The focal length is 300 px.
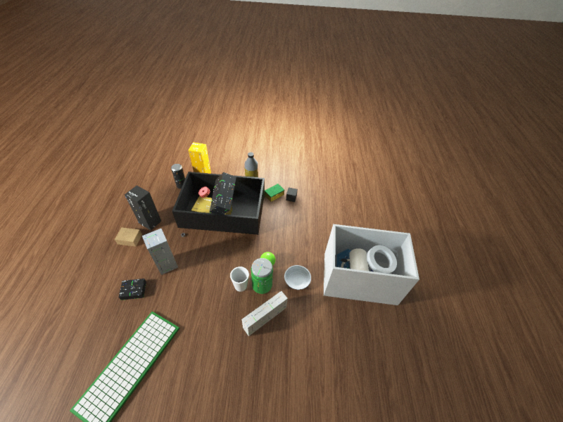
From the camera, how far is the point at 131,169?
5.427 feet

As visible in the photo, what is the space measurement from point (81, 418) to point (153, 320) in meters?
0.330

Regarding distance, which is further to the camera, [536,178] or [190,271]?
[536,178]

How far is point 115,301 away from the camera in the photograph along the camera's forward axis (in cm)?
117.0

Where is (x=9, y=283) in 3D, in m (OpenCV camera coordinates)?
(-1.083, 0.290, 1.197)

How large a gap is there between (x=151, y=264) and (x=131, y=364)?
1.299 feet

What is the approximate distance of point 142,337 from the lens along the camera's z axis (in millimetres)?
1072

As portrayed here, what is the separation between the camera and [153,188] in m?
1.566

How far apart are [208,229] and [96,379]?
0.681 m

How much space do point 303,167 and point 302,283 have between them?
28.96 inches

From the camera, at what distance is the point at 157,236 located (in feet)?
3.727

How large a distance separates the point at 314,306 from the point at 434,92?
2.071 m

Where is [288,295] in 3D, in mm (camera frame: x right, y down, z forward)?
(30, 343, 1217)

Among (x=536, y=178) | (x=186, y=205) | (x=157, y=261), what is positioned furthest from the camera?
(x=536, y=178)

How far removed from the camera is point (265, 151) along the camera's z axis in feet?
5.921

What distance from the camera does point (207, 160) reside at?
156.1 centimetres

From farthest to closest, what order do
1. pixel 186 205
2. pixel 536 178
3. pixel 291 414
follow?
pixel 536 178
pixel 186 205
pixel 291 414

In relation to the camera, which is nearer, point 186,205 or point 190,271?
point 190,271

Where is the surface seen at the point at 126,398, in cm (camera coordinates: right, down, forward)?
(-49.2, 59.5, 95.4)

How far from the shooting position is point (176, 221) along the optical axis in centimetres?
137.6

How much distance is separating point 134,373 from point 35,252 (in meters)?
0.735

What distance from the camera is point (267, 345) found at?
1.089 m

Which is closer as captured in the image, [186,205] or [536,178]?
[186,205]
